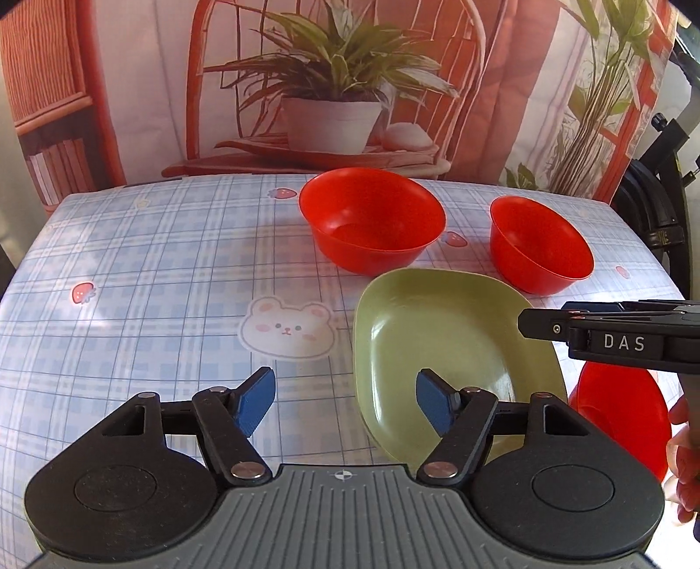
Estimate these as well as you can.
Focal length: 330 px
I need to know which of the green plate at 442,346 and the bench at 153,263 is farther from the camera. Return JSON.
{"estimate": "bench"}
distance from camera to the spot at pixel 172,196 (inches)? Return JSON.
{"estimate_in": 12.7}
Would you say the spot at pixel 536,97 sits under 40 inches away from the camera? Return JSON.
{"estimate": true}
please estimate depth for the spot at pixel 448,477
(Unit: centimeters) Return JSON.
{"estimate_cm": 5.7}
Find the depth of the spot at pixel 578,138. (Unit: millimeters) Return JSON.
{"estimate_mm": 473}
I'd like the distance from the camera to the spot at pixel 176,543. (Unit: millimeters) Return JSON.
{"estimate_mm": 37}
